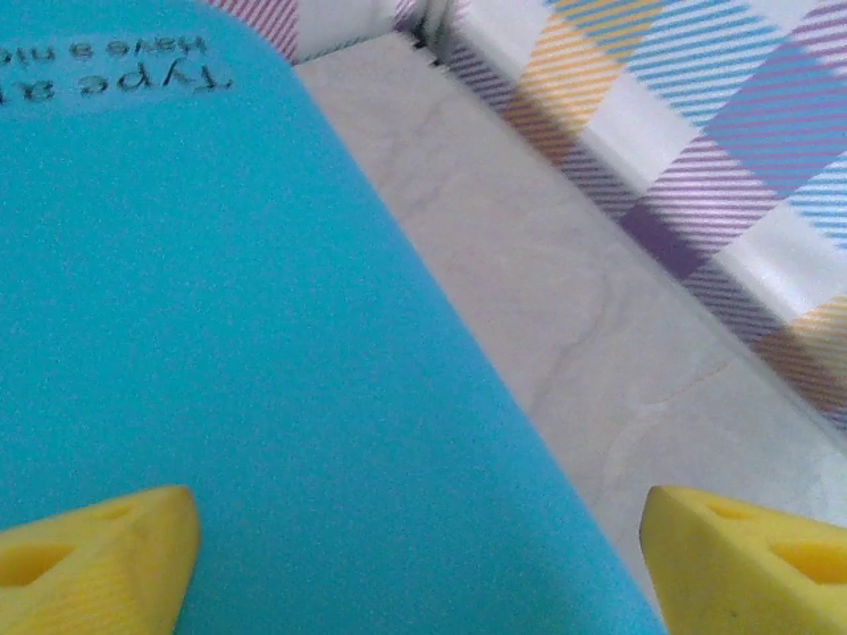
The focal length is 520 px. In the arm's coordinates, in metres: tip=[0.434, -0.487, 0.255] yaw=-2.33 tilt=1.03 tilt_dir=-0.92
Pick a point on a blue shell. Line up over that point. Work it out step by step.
Blue shell: pixel (200, 332)
Spot straight below the gripper: (403, 528)
Error right in the picture: about -0.046 m
Error up in the picture: about 0.040 m
Picture right, in the arm's axes = (cos(yaw), sin(yaw)) = (cos(-2.33), sin(-2.33)) = (-0.688, -0.725)
Picture up, in the arm's axes = (-sin(yaw), cos(yaw)) = (0.725, -0.688)
Move = error right * picture right + error up * picture up = -0.046 * (-0.688, -0.725) + 0.040 * (0.725, -0.688) = (0.061, 0.006) m
Target = tip + move = (0.434, -0.487) + (0.061, 0.006) = (0.495, -0.481) m
Distance to move = sqrt(0.061^2 + 0.006^2) = 0.061 m
Lined up already (within 0.02 m)? 0.061 >= 0.02, so no
